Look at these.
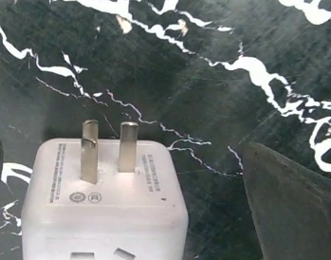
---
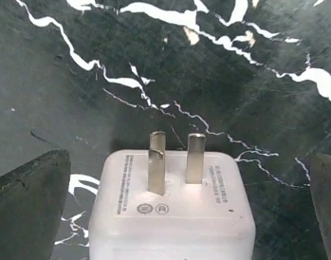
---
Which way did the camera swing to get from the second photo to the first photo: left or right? right
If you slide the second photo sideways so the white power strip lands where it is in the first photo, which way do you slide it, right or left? left
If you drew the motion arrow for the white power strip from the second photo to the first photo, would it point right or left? left
